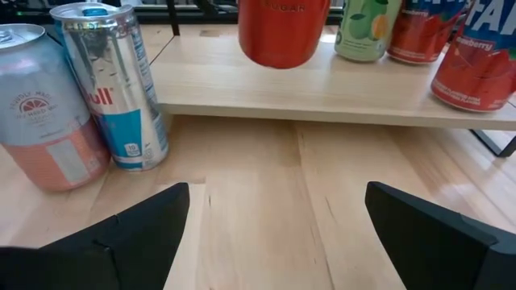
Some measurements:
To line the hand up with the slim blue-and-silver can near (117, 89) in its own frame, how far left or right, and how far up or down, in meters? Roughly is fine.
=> 0.11 to the left and 0.03 up
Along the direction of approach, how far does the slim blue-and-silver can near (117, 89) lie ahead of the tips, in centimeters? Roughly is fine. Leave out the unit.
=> 10
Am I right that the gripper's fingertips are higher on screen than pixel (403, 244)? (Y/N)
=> Y
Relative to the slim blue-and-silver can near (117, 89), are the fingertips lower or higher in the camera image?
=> lower
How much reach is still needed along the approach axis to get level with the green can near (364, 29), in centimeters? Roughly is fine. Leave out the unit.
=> 24
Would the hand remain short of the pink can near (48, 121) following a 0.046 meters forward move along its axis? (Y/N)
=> Y
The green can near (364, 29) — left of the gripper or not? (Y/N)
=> N
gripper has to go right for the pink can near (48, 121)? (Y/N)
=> N
